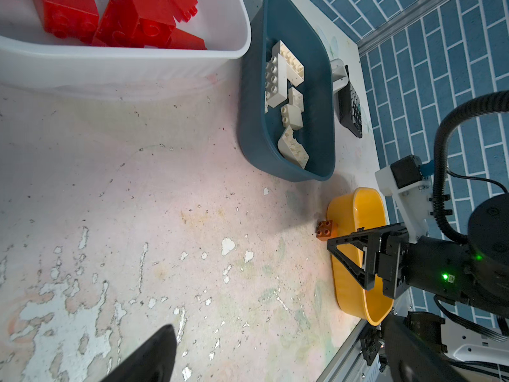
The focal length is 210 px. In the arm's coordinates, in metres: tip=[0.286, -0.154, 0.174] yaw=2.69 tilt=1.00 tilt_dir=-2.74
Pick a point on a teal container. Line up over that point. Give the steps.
Teal container: pixel (278, 23)
Where the gripper would land: (154, 294)
Gap right in the picture ≈ 0.123 m
Gap up in the picture ≈ 0.373 m
Picture right, in the arm's axes = (cos(yaw), sin(yaw)) = (cos(2.69), sin(2.69)) = (-0.900, 0.436)
Picture up, in the arm's axes = (-sin(yaw), cos(yaw)) = (-0.436, -0.900)
Move = gap right × picture right + gap up × picture up = 0.123 × (-0.900, 0.436) + 0.373 × (-0.436, -0.900) = (-0.273, -0.282) m
New position = tip + move = (0.286, -0.154) + (-0.273, -0.282) = (0.013, -0.436) m
Distance to move = √((-0.273)² + (-0.282)²) = 0.392 m
Lined up to begin with (within 0.02 m)? 0.392 ≥ 0.02, so no
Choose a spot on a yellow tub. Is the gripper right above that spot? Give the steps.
Yellow tub: pixel (348, 208)
Where the gripper would land: (154, 294)
Gap right in the picture ≈ 0.295 m
Gap up in the picture ≈ 0.114 m
Picture right, in the arm's axes = (cos(yaw), sin(yaw)) = (cos(2.69), sin(2.69)) = (-0.900, 0.436)
Picture up, in the arm's axes = (-sin(yaw), cos(yaw)) = (-0.436, -0.900)
Move = gap right × picture right + gap up × picture up = 0.295 × (-0.900, 0.436) + 0.114 × (-0.436, -0.900) = (-0.315, 0.026) m
New position = tip + move = (0.286, -0.154) + (-0.315, 0.026) = (-0.029, -0.128) m
Distance to move = √((-0.315)² + 0.026²) = 0.316 m
Lined up (within 0.02 m)? 0.316 ≥ 0.02, so no
